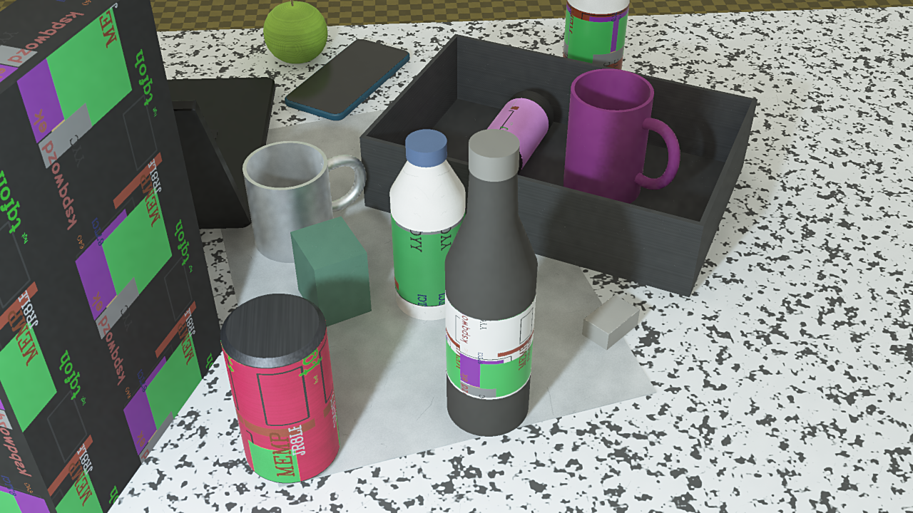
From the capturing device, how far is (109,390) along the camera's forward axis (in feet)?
2.148

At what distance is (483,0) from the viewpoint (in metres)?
2.545

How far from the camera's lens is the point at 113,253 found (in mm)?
627

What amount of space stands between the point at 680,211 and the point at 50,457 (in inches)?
22.15

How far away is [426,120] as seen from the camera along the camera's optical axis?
1.003m

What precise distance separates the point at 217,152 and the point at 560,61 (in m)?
0.372

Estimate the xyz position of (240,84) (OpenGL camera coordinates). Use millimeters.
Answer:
(-226, 180, -1072)

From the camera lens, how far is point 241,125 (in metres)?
1.013

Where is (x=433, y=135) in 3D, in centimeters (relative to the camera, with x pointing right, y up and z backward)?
(-1.7, 8.8, -74.8)

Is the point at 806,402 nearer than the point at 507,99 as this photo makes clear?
Yes

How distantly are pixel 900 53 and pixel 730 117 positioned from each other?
0.324m

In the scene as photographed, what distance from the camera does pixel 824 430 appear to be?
0.736 metres

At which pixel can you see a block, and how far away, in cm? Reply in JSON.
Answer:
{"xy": [610, 322], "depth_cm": 79.3}

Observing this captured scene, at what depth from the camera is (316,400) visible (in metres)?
0.659

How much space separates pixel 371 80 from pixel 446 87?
98 mm

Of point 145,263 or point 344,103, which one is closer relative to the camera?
point 145,263

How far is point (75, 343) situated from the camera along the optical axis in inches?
23.97

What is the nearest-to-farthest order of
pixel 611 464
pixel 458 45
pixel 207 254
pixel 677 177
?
1. pixel 611 464
2. pixel 207 254
3. pixel 677 177
4. pixel 458 45
